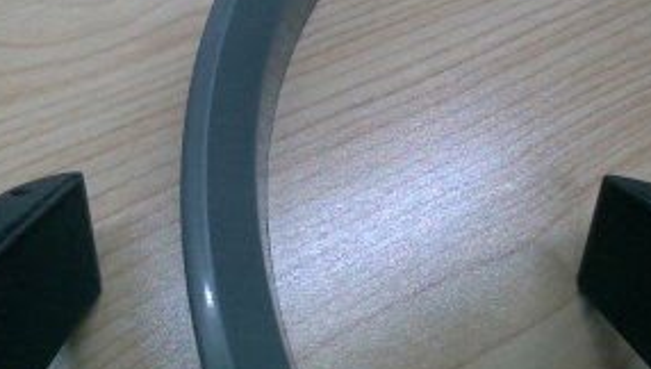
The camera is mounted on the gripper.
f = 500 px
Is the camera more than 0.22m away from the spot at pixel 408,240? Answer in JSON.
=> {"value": false}
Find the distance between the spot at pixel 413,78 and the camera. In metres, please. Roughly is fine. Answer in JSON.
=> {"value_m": 0.12}
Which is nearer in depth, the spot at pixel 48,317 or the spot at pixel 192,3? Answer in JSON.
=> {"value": "spot at pixel 48,317"}
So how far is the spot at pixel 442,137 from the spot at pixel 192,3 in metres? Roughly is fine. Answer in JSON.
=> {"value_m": 0.07}
